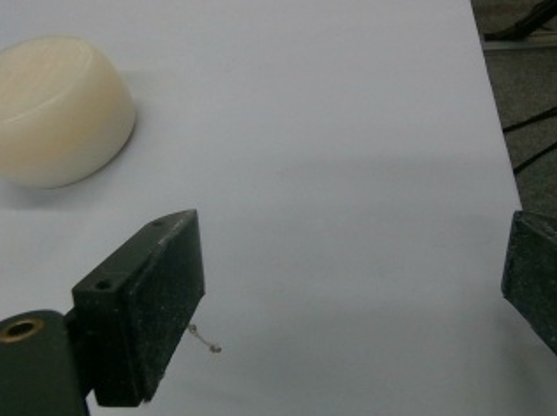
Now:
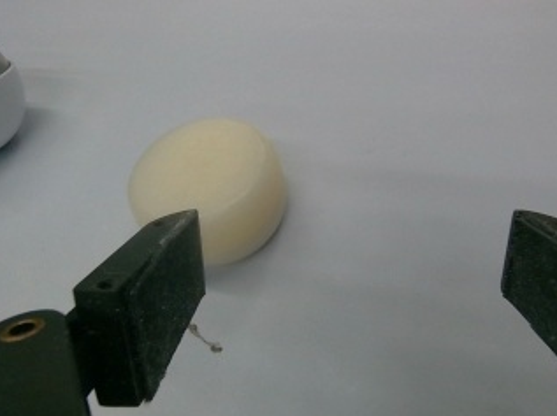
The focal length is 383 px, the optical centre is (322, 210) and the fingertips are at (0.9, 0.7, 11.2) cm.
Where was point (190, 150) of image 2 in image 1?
[13, 65]
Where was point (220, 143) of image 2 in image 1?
[46, 56]
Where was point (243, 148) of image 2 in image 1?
[68, 58]
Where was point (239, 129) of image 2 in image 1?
[70, 42]
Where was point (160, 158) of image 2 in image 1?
out of view
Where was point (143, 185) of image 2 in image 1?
out of view
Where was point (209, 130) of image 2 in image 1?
[37, 46]
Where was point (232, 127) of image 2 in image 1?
[63, 41]
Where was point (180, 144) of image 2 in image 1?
[3, 62]
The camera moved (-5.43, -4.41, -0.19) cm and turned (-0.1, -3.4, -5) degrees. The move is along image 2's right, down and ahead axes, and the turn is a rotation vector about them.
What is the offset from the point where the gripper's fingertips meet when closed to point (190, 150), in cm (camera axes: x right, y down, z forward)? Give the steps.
In image 1: (13, 65)
Lens distortion: small
With the camera's turn undone = (13, 65) rotated by (0.1, 3.4, 5) degrees = (62, 46)
Disparity in x = 62 - 190 = -128 px
Pixels from centre = 62 - 322 = -260 px
Depth = (focal length · move right - pixels from centre · move ahead) / disparity = (383 · (-5.43) - (-260) · (-0.19)) / (-128) = (-2079.69 - 49.4) / (-128) = -2129.09 / (-128) = 16.6 cm
Right of the camera = (x - centre x) · depth / focal length = (190 - 322) · 16.6 / 383 = -5.7 cm
Down from the camera = (y - centre y) · depth / focal length = (150 - 210) · 16.6 / 383 = -2.6 cm
From the fingertips = (right, down, depth) - fingertips = (-5.7, -2.6, 16.6) - (0.9, 0.7, 11.2) = (-6.6, -3.3, 5.4) cm
Between the fingers? no
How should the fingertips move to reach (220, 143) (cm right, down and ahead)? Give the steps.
In image 1: (46, 56)
Lens distortion: small
With the camera's turn undone = (46, 56) rotated by (0.1, 3.4, 5) degrees = (93, 40)
Disparity in x = 93 - 220 = -127 px
Pixels from centre = 93 - 322 = -229 px
Depth = (focal length · move right - pixels from centre · move ahead) / disparity = (383 · (-5.43) - (-229) · (-0.19)) / (-127) = (-2079.69 - 43.51) / (-127) = -2123.2 / (-127) = 16.7 cm
Right of the camera = (x - centre x) · depth / focal length = (220 - 322) · 16.7 / 383 = -4.4 cm
Down from the camera = (y - centre y) · depth / focal length = (143 - 210) · 16.7 / 383 = -2.9 cm
From the fingertips = (right, down, depth) - fingertips = (-4.4, -2.9, 16.7) - (0.9, 0.7, 11.2) = (-5.3, -3.6, 5.5) cm
Between the fingers? no
